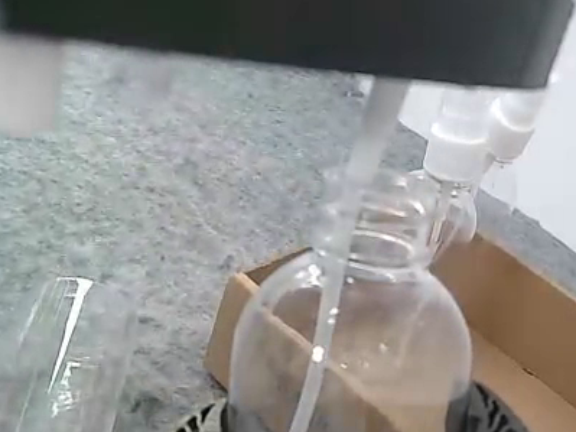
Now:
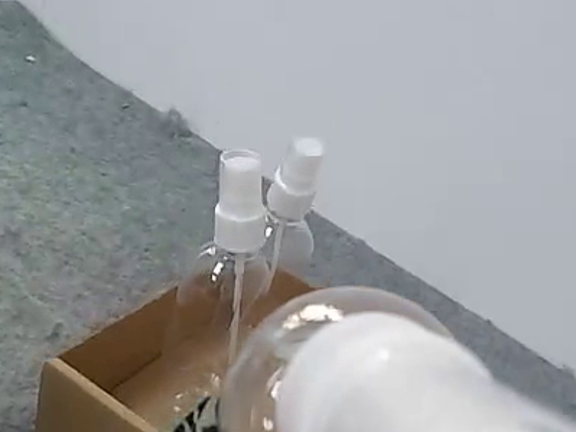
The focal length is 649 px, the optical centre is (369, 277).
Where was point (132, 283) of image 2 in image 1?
[302, 228]
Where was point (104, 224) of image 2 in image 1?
[277, 167]
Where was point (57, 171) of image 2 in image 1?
[235, 112]
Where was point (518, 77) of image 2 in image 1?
out of view
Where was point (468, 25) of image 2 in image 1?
out of view
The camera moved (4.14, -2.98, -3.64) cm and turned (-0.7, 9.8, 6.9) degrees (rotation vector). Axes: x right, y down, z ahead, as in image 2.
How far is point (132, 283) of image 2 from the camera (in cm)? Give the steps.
In image 1: (302, 228)
Lens distortion: small
With the camera's turn undone = (302, 228) rotated by (0.7, -9.8, -6.9) degrees = (181, 234)
Shift in x = 181 − 132 = 49 px
Pixels from centre = 181 − 369 = -188 px
Depth = (focal length × move right − pixels from centre × move ahead) ÷ shift = (649 × 4.14 − (-188) × (-3.64)) ÷ 49 = (2686.86 − 684.32) ÷ 49 = 2002.54 ÷ 49 = 40.9 cm
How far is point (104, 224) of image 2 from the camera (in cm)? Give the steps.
In image 1: (277, 167)
Lens distortion: small
With the camera's turn undone = (277, 167) rotated by (0.7, -9.8, -6.9) degrees = (146, 173)
Shift in y = 173 − 224 = -51 px
Pixels from centre = 173 − 277 = -104 px
Depth = (focal length × move down − pixels from centre × move ahead) ÷ shift = (649 × (-2.98) − (-104) × (-3.64)) ÷ (-51) = (-1934.02 − 378.56) ÷ (-51) = -2312.58 ÷ (-51) = 45.3 cm
